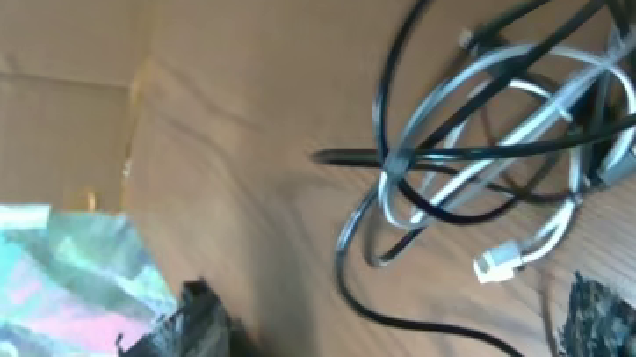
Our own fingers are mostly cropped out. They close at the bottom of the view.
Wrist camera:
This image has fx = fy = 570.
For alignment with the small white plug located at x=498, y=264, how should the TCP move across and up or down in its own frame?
6.6cm to the right / 12.9cm down
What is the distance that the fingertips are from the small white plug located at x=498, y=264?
Approx. 24.3cm
